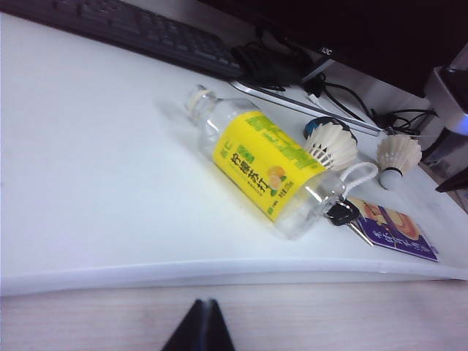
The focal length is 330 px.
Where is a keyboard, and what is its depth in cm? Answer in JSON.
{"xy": [114, 22], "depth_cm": 39.7}
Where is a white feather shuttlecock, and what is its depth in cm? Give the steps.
Position in the image: (330, 144)
Edges: (314, 129), (352, 162)
Apparent span = √((352 − 314)² + (162 − 129)²) = 50 px
Physical span ≈ 5.6 cm
Distance = focal length × physical span / apparent span = 330 × 5.6 / 50 = 37.0 cm
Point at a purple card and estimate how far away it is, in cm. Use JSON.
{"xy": [389, 228], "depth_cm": 36.9}
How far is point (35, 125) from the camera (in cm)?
24.5
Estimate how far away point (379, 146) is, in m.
0.497
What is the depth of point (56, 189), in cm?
21.1
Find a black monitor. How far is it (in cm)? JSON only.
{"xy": [393, 40], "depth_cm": 56.6}
